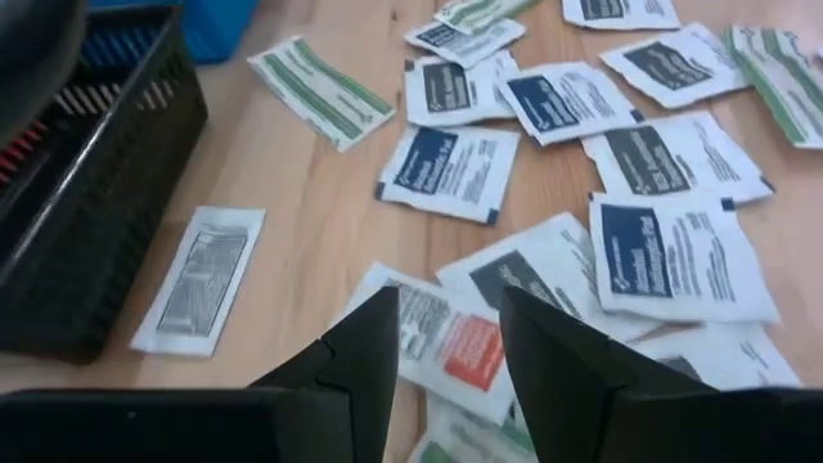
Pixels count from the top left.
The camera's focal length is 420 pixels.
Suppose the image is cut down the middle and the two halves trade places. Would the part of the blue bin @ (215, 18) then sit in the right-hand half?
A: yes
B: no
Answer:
A
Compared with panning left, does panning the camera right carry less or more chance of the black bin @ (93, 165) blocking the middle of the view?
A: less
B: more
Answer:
A
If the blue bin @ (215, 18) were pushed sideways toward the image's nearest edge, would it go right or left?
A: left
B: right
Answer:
A
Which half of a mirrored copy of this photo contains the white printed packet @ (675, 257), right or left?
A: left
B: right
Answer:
A
